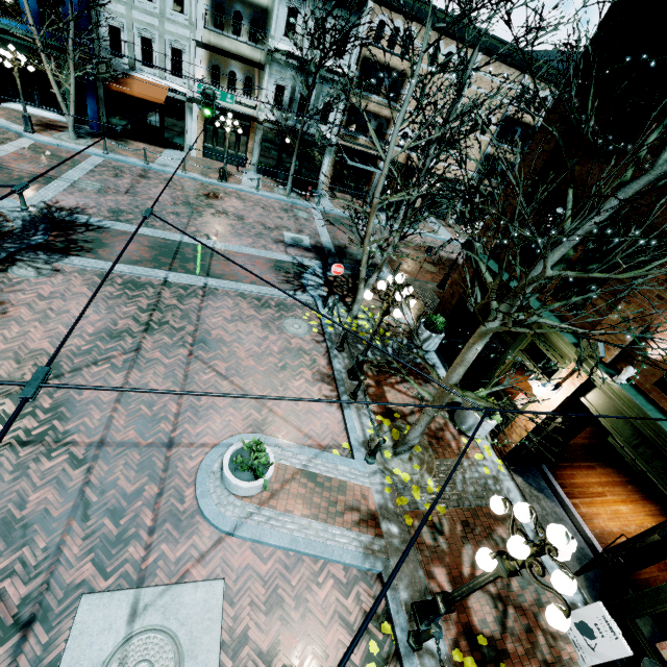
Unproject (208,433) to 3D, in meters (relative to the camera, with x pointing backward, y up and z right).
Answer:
(-7.70, -2.30, -2.88)

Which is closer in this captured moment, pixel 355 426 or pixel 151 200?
pixel 355 426

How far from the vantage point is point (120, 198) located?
50.2 feet

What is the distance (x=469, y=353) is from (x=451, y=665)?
5.28m

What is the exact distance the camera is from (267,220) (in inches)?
723

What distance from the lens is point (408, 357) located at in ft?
39.5

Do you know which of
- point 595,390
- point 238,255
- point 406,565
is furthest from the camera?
point 238,255

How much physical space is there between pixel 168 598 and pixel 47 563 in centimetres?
196

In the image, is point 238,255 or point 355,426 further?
point 238,255

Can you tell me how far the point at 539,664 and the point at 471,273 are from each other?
9.73 metres

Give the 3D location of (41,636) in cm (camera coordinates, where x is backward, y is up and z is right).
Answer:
(-464, -421, -406)

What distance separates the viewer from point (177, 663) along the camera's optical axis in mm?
4805

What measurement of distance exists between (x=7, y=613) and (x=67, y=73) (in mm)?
23687

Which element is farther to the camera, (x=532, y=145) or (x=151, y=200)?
(x=151, y=200)

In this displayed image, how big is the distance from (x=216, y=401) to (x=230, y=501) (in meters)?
2.61

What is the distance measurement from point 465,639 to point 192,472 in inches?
235

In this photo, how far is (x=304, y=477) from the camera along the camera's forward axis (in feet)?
24.3

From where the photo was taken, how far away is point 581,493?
30.8 feet

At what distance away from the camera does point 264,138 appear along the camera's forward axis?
2312 cm

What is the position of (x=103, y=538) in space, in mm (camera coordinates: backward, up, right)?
(-5668, -3480, -3906)

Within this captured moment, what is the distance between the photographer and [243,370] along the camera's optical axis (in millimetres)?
9469

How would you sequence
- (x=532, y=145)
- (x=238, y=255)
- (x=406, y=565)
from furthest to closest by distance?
1. (x=238, y=255)
2. (x=532, y=145)
3. (x=406, y=565)

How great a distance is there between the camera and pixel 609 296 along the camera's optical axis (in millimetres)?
7383
